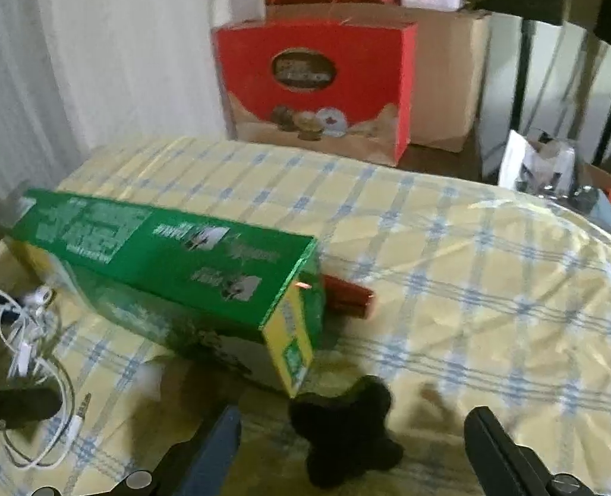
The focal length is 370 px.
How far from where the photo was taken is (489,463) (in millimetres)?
76

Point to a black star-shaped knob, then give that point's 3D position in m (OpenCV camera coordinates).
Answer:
(347, 433), at (0.014, 0.066, 0.118)

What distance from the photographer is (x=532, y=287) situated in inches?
6.58

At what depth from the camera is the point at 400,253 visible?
194 millimetres

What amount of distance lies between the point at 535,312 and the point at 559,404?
2.02 inches

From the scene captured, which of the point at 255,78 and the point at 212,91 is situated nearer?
the point at 212,91

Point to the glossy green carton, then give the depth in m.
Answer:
(172, 267), 0.127 m

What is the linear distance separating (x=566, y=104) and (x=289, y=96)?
70.3 centimetres

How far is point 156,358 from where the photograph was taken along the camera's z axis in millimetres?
162

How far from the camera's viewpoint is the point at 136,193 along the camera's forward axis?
280mm

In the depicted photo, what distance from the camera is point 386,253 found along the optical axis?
0.196 meters

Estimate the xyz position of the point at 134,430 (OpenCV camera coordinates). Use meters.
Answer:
(-0.079, 0.076, 0.136)

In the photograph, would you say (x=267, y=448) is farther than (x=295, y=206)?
No

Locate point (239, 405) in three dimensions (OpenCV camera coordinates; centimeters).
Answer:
(-2.9, 6.4, 14.1)

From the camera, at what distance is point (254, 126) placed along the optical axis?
2.186 ft

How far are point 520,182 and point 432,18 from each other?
0.965ft

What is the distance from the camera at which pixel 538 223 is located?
205 millimetres

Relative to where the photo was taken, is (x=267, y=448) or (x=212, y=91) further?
(x=212, y=91)

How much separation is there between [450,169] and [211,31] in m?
0.450
